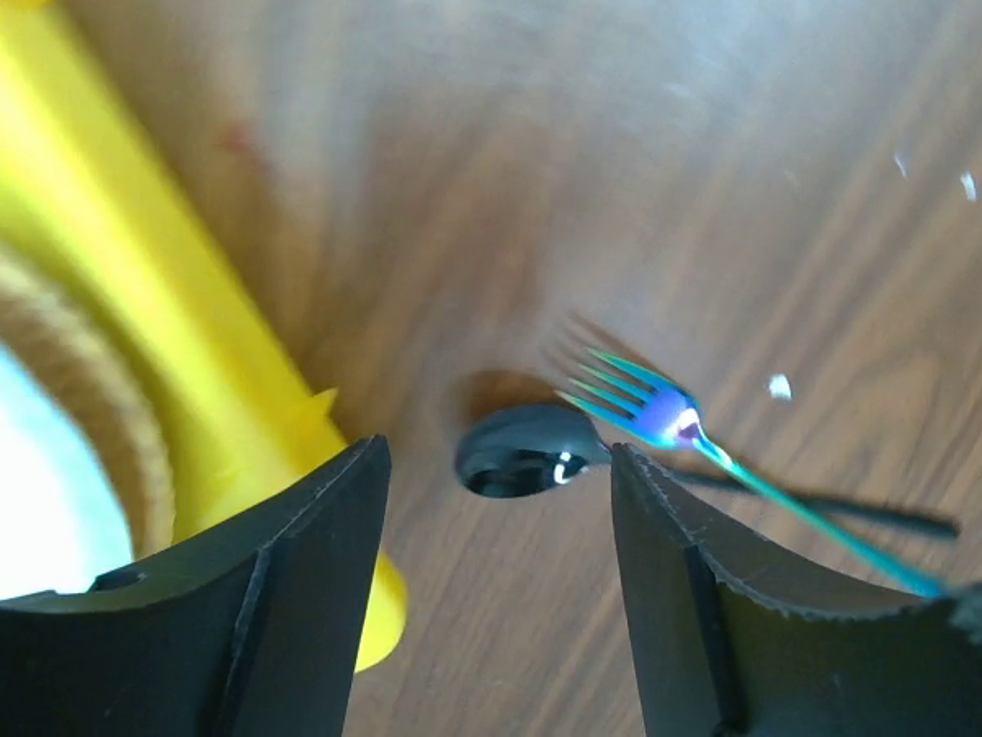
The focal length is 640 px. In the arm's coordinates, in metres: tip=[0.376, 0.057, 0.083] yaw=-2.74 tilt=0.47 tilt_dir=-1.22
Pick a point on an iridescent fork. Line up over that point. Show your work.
Iridescent fork: pixel (656, 410)
Spot straight below the gripper: (501, 347)
Offset right in the picture ≈ 0.054 m
Offset up in the picture ≈ -0.025 m
Picture right, in the arm's axes = (cos(yaw), sin(yaw)) = (cos(-2.74), sin(-2.74)) = (-0.920, -0.391)
Picture up, in the arm's axes = (-sin(yaw), cos(yaw)) = (0.391, -0.920)
Move = offset right × picture right + offset up × picture up = 0.054 × (-0.920, -0.391) + (-0.025) × (0.391, -0.920) = (-0.059, 0.002) m
Target = tip + move = (0.376, 0.057) + (-0.059, 0.002) = (0.317, 0.059) m
Length of the move = √((-0.059)² + 0.002²) = 0.059 m
Lined up before the move (within 0.02 m)? 0.059 ≥ 0.02, so no
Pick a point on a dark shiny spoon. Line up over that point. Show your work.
Dark shiny spoon: pixel (528, 450)
Spot straight below the gripper: (501, 347)
Offset right in the picture ≈ 0.009 m
Offset up in the picture ≈ -0.030 m
Picture right, in the arm's axes = (cos(yaw), sin(yaw)) = (cos(-2.74), sin(-2.74)) = (-0.920, -0.391)
Picture up, in the arm's axes = (-sin(yaw), cos(yaw)) = (0.391, -0.920)
Move = offset right × picture right + offset up × picture up = 0.009 × (-0.920, -0.391) + (-0.030) × (0.391, -0.920) = (-0.020, 0.024) m
Target = tip + move = (0.376, 0.057) + (-0.020, 0.024) = (0.356, 0.081) m
Length of the move = √((-0.020)² + 0.024²) = 0.031 m
Lined up before the move (within 0.02 m)? 0.031 ≥ 0.02, so no
